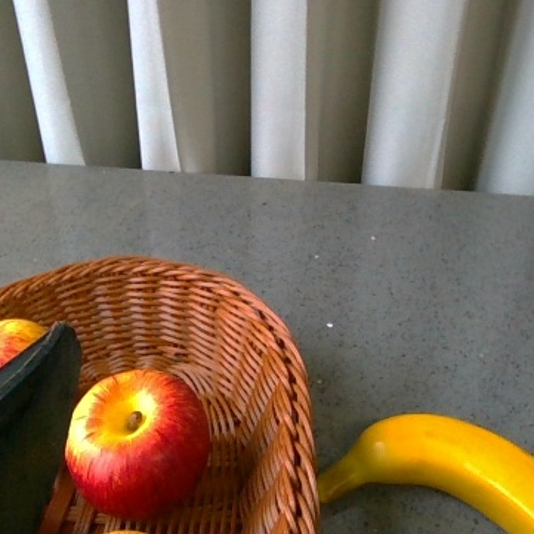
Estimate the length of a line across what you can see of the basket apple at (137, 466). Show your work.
Actual span ≈ 7.0 cm
Endpoints: (137, 370), (137, 519)
Span in pixels = 519 - 370 = 149 px
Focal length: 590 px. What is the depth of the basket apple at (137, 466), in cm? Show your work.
Depth = focal length * actual span / span in pixels = 590 * 7.0 / 149 = 27.7 cm
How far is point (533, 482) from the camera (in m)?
0.31
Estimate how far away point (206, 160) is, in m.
0.69
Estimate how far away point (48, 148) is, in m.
0.71
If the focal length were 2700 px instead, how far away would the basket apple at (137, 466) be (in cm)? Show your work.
Depth = focal length * actual span / span in pixels = 2700 * 7.0 / 149 = 126.8 cm
